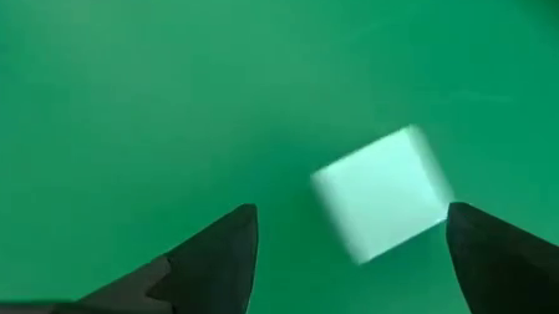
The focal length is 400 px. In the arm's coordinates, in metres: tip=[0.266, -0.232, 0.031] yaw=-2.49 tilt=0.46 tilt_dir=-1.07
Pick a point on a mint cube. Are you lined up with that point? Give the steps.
Mint cube: pixel (382, 193)
Spot straight below the gripper: (347, 216)
Offset right in the picture ≈ 0.010 m
Offset up in the picture ≈ 0.007 m
Picture right, in the arm's axes = (cos(yaw), sin(yaw)) = (cos(-2.49), sin(-2.49)) = (-0.795, -0.606)
Picture up, in the arm's axes = (-sin(yaw), cos(yaw)) = (0.606, -0.795)
Move = offset right × picture right + offset up × picture up = 0.010 × (-0.795, -0.606) + 0.007 × (0.606, -0.795) = (-0.004, -0.012) m
New position = tip + move = (0.266, -0.232) + (-0.004, -0.012) = (0.262, -0.244) m
Distance to move = √((-0.004)² + (-0.012)²) = 0.013 m
Lined up (within 0.02 m)? 0.013 < 0.02, so yes
